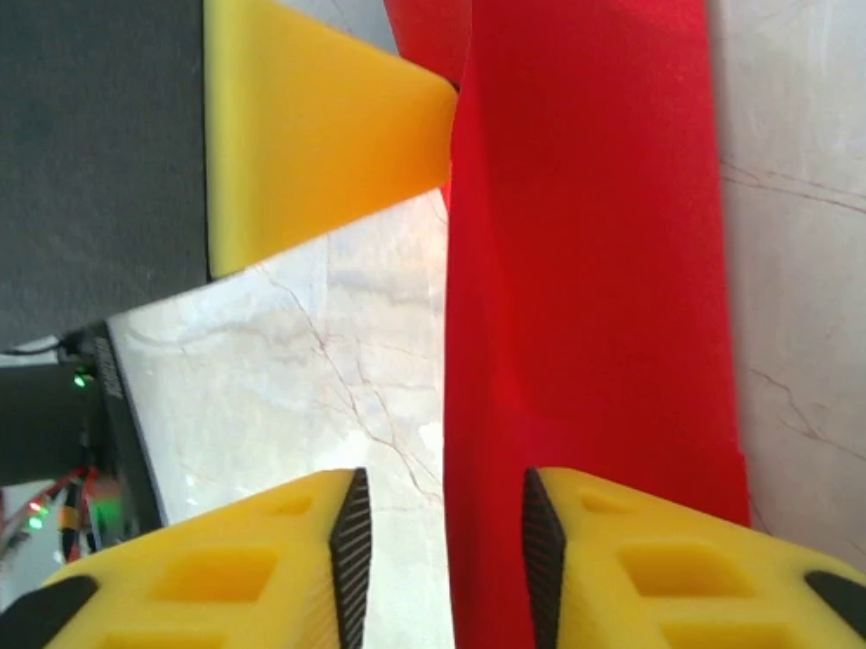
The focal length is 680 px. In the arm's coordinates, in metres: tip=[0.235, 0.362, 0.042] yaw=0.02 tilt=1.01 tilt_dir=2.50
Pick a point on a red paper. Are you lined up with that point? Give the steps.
Red paper: pixel (590, 342)
Going straight down, the gripper lands at: (589, 469)
Gap right in the image ≈ 0.001 m
Gap up in the image ≈ 0.021 m
Image right, in the arm's axes = (cos(yaw), sin(yaw)) = (cos(0.02), sin(0.02)) = (1.000, 0.020)
Image up, in the arm's axes = (-sin(yaw), cos(yaw)) = (-0.020, 1.000)
Move = gap right × image right + gap up × image up = 0.001 × (1.000, 0.020) + 0.021 × (-0.020, 1.000) = (0.001, 0.021) m
Target = tip + move = (0.235, 0.362) + (0.001, 0.021) = (0.236, 0.383) m
Length of the move = √(0.001² + 0.021²) = 0.021 m
Lined up (within 0.02 m)? 0.021 ≥ 0.02, so no
